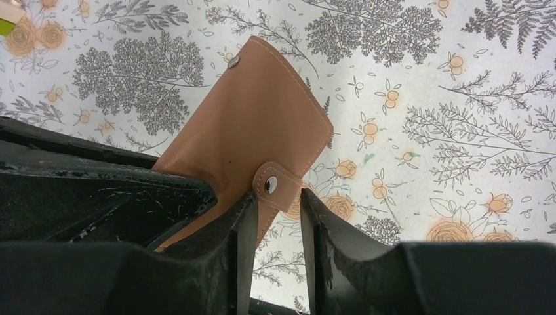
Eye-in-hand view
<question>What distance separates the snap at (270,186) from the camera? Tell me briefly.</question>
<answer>0.145 metres, roughly.</answer>
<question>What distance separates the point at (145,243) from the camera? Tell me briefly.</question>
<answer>0.113 metres, roughly.</answer>
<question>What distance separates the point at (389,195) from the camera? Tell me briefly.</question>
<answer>0.269 metres, roughly.</answer>
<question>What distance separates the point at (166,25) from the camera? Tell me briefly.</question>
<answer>0.292 metres, roughly.</answer>
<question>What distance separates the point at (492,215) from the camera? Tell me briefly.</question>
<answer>0.255 metres, roughly.</answer>
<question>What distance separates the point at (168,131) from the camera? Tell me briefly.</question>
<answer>0.300 metres, roughly.</answer>
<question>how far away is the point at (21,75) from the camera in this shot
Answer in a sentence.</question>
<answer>It's roughly 0.325 metres from the lens.</answer>
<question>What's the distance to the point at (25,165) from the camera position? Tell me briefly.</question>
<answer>0.077 metres or so.</answer>
